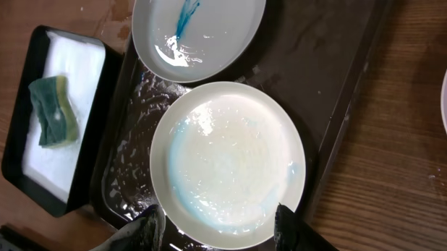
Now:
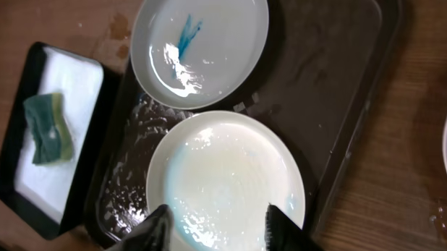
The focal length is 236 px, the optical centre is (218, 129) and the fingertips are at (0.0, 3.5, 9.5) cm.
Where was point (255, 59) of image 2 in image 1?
[254, 30]
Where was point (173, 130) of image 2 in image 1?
[174, 104]
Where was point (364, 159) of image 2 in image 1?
[362, 122]
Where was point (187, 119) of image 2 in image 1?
[188, 92]
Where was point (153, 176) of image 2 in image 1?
[156, 153]
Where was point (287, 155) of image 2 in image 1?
[288, 123]
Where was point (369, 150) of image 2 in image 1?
[367, 113]
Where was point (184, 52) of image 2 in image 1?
[184, 28]
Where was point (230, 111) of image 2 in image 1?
[230, 81]
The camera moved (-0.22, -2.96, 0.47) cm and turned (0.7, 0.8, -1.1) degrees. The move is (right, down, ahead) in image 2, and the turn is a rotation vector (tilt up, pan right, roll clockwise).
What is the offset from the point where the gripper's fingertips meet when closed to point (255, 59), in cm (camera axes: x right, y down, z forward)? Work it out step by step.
Match in image 1: (254, 30)
Lens distortion: small
Without the rotation = (254, 30) rotated by (-0.7, -0.8, 1.1) degrees = (252, 34)
Disparity in y = 34 - 59 = -25 px
Pixels from centre = 34 - 129 = -95 px
Depth = (focal length * move down - pixels from centre * move ahead) / disparity = (236 * (-2.96) - (-95) * 0.47) / (-25) = (-698.56 - (-44.65)) / (-25) = -653.91 / (-25) = 26.2 cm
Right of the camera = (x - centre x) * depth / focal length = (255 - 218) * 26.2 / 236 = 4.1 cm
Down from the camera = (y - centre y) * depth / focal length = (59 - 129) * 26.2 / 236 = -7.8 cm
Offset = (right, down, depth) - fingertips = (4.1, -7.8, 26.2) - (0.0, 3.5, 9.5) = (4.1, -11.3, 16.7) cm
Would closing now pinch that exact spot? no
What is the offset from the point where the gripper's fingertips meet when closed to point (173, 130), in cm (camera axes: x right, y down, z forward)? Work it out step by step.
Match in image 1: (174, 104)
Lens distortion: small
Without the rotation = (174, 104) rotated by (-0.7, -0.8, 1.1) degrees = (171, 106)
Disparity in y = 106 - 130 = -24 px
Pixels from centre = 106 - 129 = -23 px
Depth = (focal length * move down - pixels from centre * move ahead) / disparity = (236 * (-2.96) - (-23) * 0.47) / (-24) = (-698.56 - (-10.81)) / (-24) = -687.75 / (-24) = 28.7 cm
Right of the camera = (x - centre x) * depth / focal length = (173 - 218) * 28.7 / 236 = -5.5 cm
Down from the camera = (y - centre y) * depth / focal length = (130 - 129) * 28.7 / 236 = 0.1 cm
Offset = (right, down, depth) - fingertips = (-5.5, 0.1, 28.7) - (0.0, 3.5, 9.5) = (-5.5, -3.4, 19.2) cm
Would closing now pinch that exact spot? no
